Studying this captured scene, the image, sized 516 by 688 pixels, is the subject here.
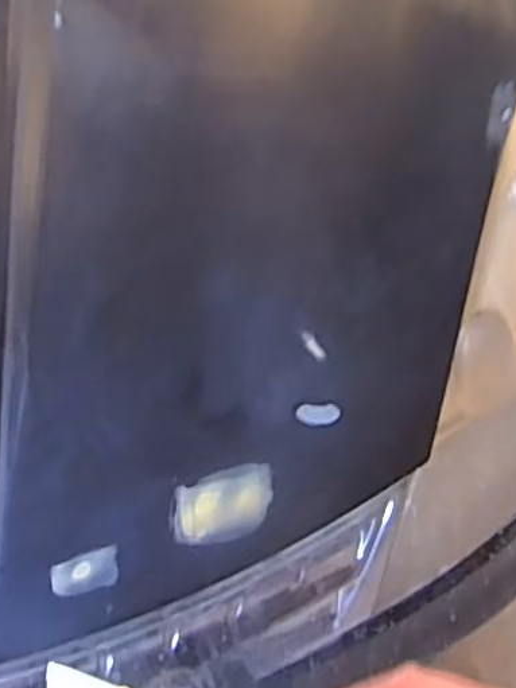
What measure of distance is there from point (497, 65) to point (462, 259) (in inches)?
7.64

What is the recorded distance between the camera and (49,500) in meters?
0.634

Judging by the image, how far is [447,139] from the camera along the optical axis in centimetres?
74.3

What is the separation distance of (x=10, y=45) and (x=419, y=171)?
39.2 centimetres

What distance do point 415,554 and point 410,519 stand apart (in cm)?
4.7

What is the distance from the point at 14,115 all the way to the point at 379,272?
0.353 m

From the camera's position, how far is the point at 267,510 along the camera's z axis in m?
0.679

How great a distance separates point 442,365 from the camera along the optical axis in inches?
28.68

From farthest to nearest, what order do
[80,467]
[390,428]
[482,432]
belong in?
[482,432], [390,428], [80,467]

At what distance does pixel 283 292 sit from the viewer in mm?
681

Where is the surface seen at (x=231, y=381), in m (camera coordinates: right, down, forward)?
(-0.023, 0.031, 0.665)

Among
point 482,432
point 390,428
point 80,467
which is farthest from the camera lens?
point 482,432

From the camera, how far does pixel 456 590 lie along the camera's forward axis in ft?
2.922

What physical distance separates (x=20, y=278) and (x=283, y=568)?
1.180 ft

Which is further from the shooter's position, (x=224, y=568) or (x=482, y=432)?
(x=482, y=432)

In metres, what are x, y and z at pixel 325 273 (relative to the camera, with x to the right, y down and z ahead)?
(0.057, -0.060, 0.695)

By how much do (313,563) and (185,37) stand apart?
0.511m

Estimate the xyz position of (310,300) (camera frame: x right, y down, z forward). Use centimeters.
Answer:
(4.4, -3.7, 68.9)

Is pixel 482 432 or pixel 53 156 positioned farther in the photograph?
pixel 482 432

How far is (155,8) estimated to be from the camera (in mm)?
749

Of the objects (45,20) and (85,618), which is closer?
(85,618)

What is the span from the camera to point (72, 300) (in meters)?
0.656

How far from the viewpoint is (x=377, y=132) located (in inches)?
28.44
